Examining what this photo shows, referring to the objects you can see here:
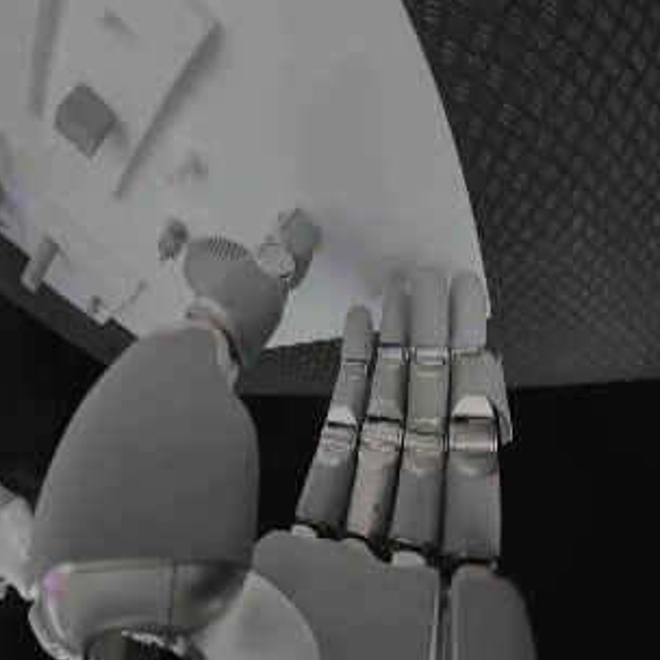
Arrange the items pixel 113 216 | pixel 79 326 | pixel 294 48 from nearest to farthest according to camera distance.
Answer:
pixel 294 48, pixel 113 216, pixel 79 326

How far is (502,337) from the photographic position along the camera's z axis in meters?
0.18

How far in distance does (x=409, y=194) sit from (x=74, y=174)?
185 mm

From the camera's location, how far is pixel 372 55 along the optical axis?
0.08m

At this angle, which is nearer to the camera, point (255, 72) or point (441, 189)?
point (255, 72)

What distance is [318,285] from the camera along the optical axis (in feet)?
0.58

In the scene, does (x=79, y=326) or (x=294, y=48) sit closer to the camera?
(x=294, y=48)

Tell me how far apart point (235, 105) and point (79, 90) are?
2.69 inches

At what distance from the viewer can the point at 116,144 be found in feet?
0.34

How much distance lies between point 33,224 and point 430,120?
288mm

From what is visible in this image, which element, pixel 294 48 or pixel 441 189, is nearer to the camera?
pixel 294 48

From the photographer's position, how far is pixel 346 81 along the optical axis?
8.9 centimetres

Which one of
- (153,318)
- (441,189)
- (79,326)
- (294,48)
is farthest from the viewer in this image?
(79,326)

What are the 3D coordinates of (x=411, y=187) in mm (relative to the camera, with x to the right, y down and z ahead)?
(34, -47, 116)

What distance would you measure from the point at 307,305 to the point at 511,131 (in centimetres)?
14.1

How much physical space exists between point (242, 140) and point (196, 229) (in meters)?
0.06

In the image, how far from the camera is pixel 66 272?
0.652ft

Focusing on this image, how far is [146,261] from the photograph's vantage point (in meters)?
0.19

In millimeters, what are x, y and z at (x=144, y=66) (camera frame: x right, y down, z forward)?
(-63, -80, 79)

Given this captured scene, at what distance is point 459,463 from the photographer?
0.285ft

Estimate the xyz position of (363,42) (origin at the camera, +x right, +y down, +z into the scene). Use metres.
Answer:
(0.013, -0.073, 0.078)

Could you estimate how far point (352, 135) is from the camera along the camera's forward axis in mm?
104

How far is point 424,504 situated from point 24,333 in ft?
4.39
